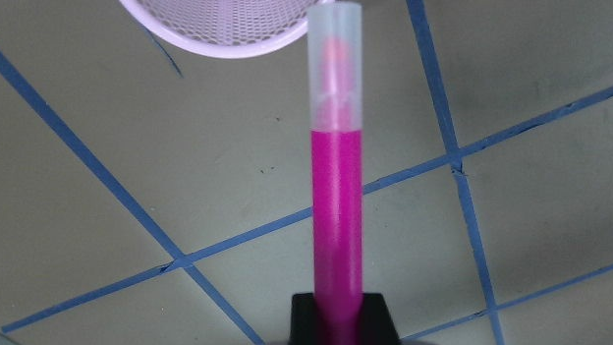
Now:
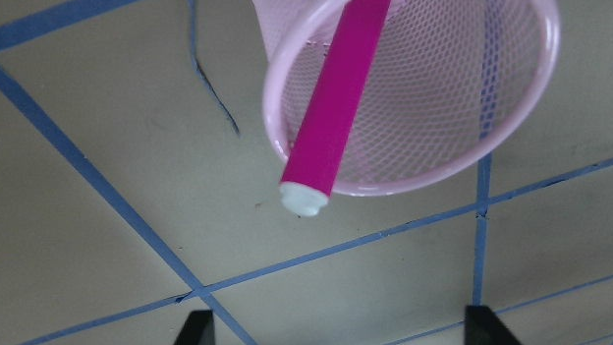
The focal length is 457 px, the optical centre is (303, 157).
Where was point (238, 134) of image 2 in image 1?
[181, 75]
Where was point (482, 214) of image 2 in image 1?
[458, 169]
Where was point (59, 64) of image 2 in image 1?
[10, 7]
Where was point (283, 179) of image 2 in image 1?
moved
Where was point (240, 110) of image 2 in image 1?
[176, 49]
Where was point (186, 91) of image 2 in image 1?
[123, 31]
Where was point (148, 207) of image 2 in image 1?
[113, 160]
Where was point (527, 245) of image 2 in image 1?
[522, 210]
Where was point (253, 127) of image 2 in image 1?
[193, 67]
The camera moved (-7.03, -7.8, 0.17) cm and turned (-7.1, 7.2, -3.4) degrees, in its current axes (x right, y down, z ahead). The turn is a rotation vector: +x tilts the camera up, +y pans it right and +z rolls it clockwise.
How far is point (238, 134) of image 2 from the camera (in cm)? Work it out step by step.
Match in image 1: (181, 75)
Lens distortion: small
With the camera's turn undone = (181, 75) rotated by (7.1, -7.2, 3.4) degrees = (119, 0)
Shift in y = 0 - 134 = -134 px
Pixels from centre = 0 - 157 = -157 px
Depth = (focal length × move down - pixels from centre × move ahead) / shift = (457 × (-7.8) - (-157) × 0.17) / (-134) = (-3564.6 - (-26.69)) / (-134) = -3537.91 / (-134) = 26.4 cm
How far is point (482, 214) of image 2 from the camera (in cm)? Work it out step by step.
Match in image 1: (458, 169)
Lens distortion: small
With the camera's turn undone = (458, 169) rotated by (7.1, -7.2, 3.4) degrees = (397, 120)
Shift in y = 120 - 214 = -94 px
Pixels from centre = 120 - 157 = -37 px
Depth = (focal length × move down - pixels from centre × move ahead) / shift = (457 × (-7.8) - (-37) × 0.17) / (-94) = (-3564.6 - (-6.29)) / (-94) = -3558.31 / (-94) = 37.9 cm
